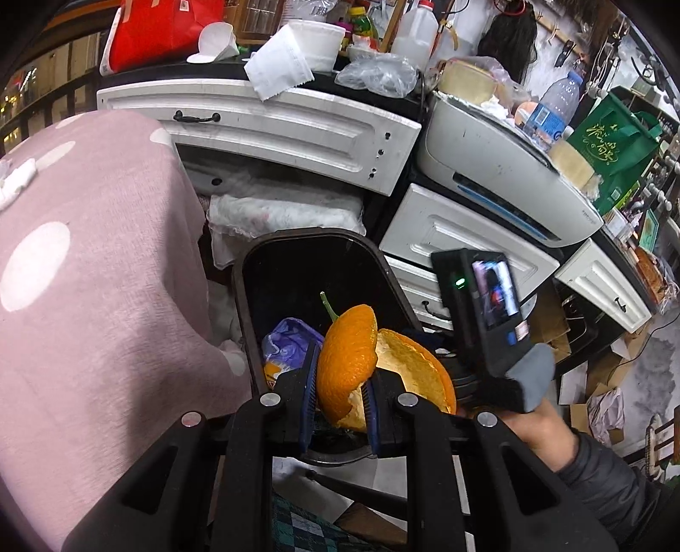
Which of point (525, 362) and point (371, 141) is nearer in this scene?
point (525, 362)

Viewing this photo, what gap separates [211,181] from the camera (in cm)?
56.8

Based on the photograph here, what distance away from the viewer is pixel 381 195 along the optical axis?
490 mm

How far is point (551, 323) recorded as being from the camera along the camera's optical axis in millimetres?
786

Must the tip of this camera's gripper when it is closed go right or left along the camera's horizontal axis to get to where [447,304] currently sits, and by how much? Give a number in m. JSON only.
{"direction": "right", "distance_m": 0.070}

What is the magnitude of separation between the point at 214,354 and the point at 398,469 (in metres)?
0.805

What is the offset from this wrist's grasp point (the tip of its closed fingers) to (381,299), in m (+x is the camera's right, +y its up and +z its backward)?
(0.060, 0.015, -0.245)

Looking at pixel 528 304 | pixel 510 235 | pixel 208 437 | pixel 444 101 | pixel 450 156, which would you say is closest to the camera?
pixel 208 437

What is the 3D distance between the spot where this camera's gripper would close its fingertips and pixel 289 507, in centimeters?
22.9

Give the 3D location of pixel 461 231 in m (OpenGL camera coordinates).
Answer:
(0.242, 0.108, -0.475)

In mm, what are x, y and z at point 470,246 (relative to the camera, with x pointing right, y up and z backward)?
(270, 82, -493)

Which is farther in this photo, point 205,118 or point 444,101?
point 205,118

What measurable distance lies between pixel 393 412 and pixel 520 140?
1.392 ft

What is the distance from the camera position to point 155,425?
0.216 ft

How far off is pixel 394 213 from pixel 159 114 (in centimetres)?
54.0

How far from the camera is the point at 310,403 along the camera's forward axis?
83 mm

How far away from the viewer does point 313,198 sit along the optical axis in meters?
0.528

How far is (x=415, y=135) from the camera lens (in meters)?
0.345

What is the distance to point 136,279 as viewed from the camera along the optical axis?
86 mm

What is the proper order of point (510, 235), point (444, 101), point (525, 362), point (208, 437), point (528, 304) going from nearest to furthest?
point (208, 437) < point (525, 362) < point (444, 101) < point (510, 235) < point (528, 304)

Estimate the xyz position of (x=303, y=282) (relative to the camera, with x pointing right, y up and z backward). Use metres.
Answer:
(-0.063, 0.006, -0.445)

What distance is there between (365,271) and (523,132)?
0.377 meters

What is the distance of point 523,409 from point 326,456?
0.564 feet

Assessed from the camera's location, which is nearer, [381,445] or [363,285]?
[381,445]

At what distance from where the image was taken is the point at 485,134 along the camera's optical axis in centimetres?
29.2

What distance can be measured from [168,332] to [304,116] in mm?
396

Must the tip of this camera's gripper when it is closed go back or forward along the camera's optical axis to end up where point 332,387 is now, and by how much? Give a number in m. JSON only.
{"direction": "back", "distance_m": 0.043}
